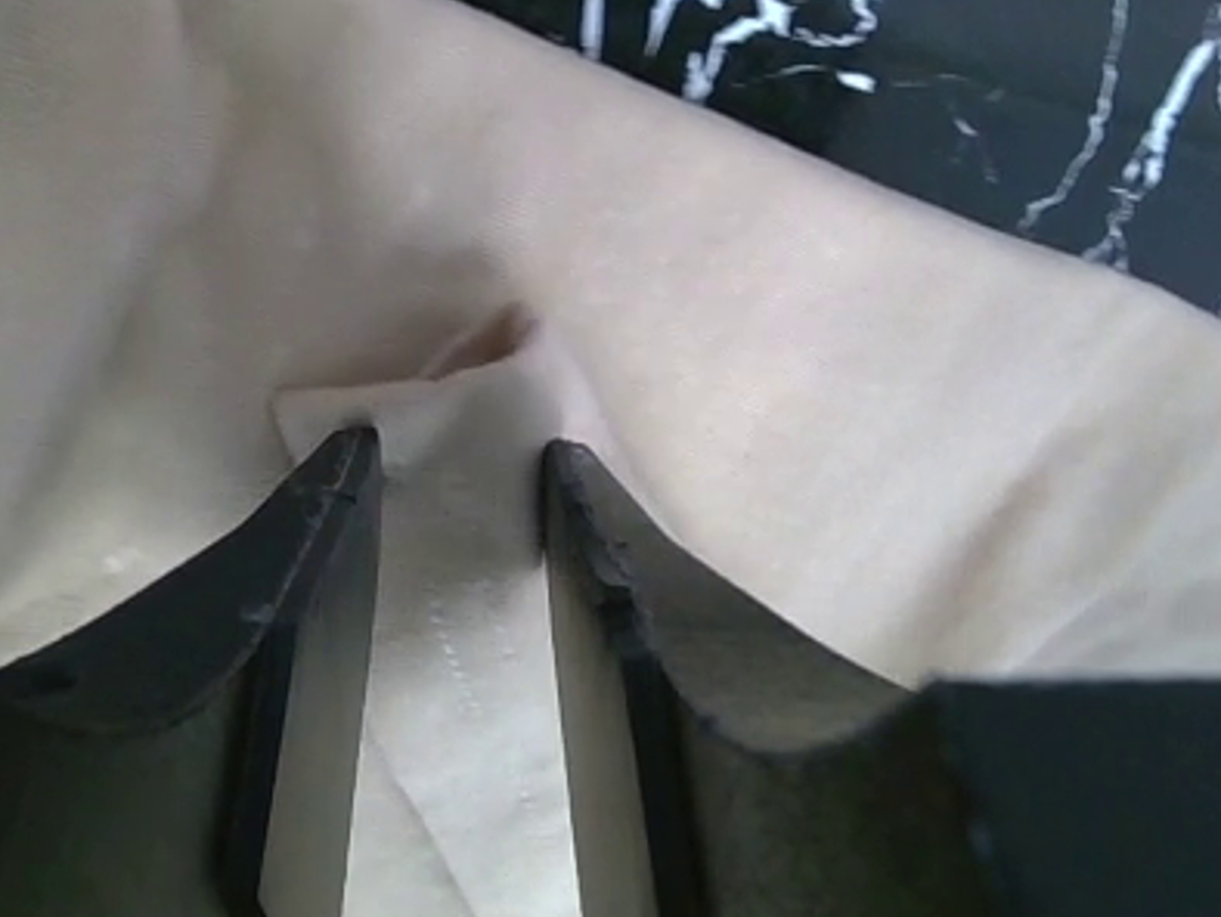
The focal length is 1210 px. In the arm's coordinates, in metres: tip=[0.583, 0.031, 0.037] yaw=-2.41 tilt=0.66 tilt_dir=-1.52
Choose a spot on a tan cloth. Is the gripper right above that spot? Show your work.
Tan cloth: pixel (968, 450)
Going straight down, the gripper lands at: (441, 443)
Error right in the image ≈ 0.101 m
Error up in the image ≈ -0.025 m
Image right, in the arm's axes = (cos(yaw), sin(yaw)) = (cos(-2.41), sin(-2.41)) = (-0.744, -0.668)
Image up, in the arm's axes = (-sin(yaw), cos(yaw)) = (0.668, -0.744)
Move = error right * image right + error up * image up = 0.101 * (-0.744, -0.668) + (-0.025) * (0.668, -0.744) = (-0.092, -0.049) m
Goal = tip + move = (0.583, 0.031) + (-0.092, -0.049) = (0.491, -0.018) m
Length of the move = sqrt((-0.092)^2 + (-0.049)^2) = 0.104 m
Lined up (within 0.02 m)? 0.104 >= 0.02, so no
